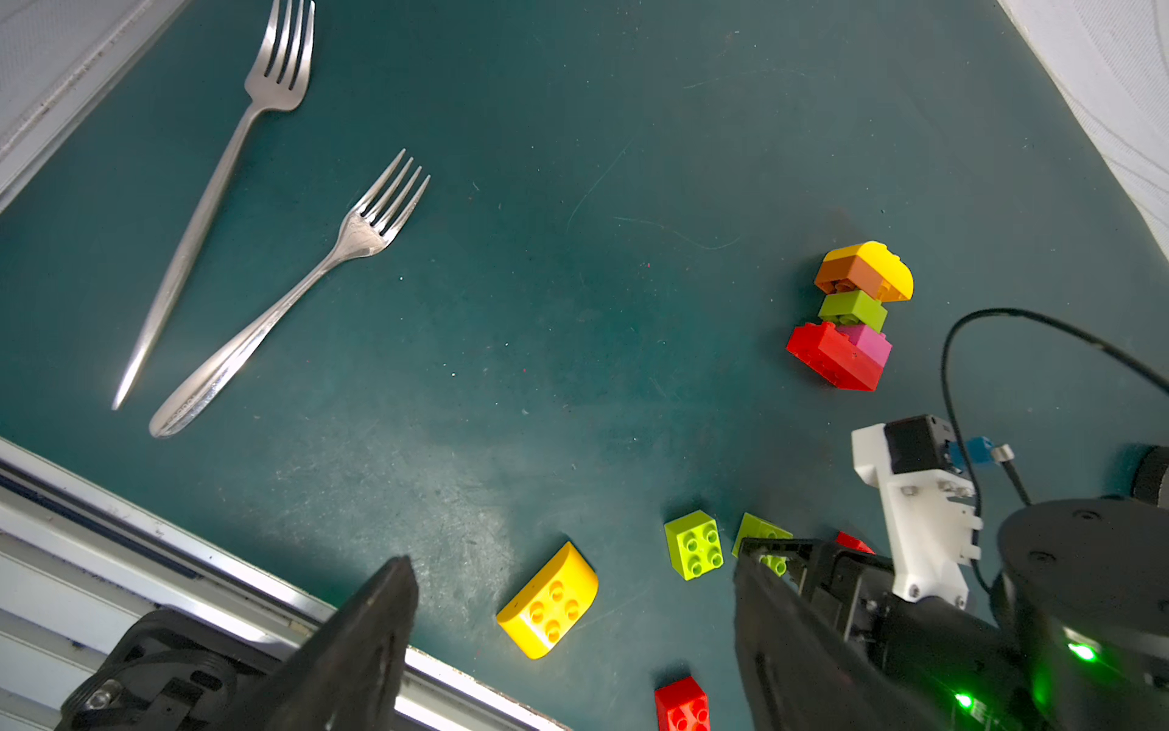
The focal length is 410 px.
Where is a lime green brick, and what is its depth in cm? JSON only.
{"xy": [691, 534], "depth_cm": 28.0}
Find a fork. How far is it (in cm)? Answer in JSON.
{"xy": [277, 77], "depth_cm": 23.0}
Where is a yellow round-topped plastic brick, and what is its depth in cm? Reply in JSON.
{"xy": [537, 617], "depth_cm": 24.8}
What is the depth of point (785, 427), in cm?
32.3
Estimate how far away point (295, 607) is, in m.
0.234
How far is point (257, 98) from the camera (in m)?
0.227
